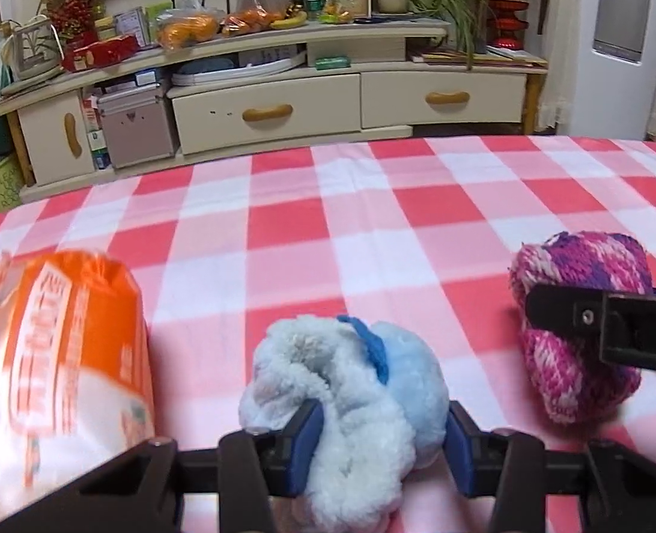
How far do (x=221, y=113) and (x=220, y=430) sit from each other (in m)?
1.173

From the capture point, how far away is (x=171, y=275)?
0.267m

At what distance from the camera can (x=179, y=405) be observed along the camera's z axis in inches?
7.45

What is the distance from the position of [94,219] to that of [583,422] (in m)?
0.370

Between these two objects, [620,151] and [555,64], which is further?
[555,64]

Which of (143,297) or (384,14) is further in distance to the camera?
(384,14)

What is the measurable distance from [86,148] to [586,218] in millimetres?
1364

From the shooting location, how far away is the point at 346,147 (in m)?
0.399

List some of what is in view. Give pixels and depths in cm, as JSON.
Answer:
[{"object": "checked tablecloth", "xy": [387, 223], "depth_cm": 29.2}, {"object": "fluffy blue slipper", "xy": [345, 416], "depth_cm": 12.8}]

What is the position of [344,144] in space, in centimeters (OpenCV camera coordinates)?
(1.3, -11.2, 40.2)

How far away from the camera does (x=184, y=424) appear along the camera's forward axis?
182 millimetres

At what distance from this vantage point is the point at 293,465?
0.325 ft

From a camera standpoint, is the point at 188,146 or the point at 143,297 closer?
the point at 143,297

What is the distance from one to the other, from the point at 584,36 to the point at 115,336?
4.734 ft

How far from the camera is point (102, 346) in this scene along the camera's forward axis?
0.468ft

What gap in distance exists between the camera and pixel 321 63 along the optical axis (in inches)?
46.88

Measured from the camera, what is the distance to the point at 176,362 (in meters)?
0.211

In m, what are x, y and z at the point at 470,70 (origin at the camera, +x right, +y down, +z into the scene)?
(0.406, -0.599, 1.208)
